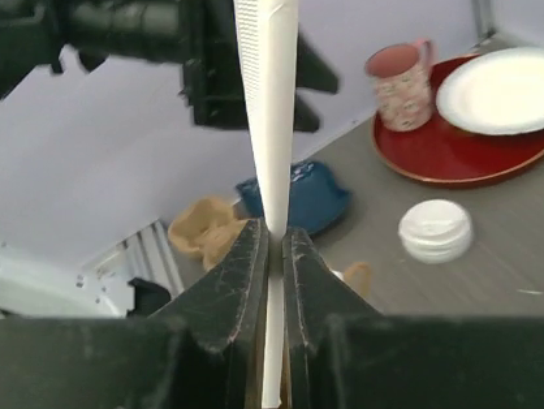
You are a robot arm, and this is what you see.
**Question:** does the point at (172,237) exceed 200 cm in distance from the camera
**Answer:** nope

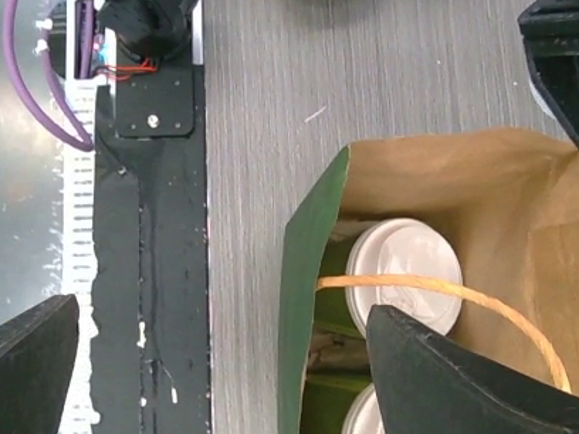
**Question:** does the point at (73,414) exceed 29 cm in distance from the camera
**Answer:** yep

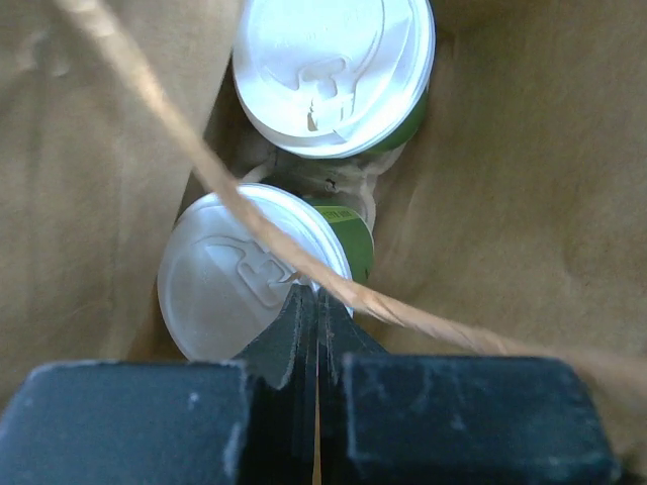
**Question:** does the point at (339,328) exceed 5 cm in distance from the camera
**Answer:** yep

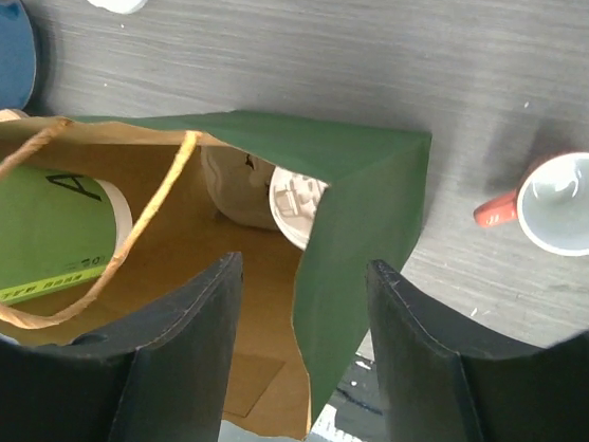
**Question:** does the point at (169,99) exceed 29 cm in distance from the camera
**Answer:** yep

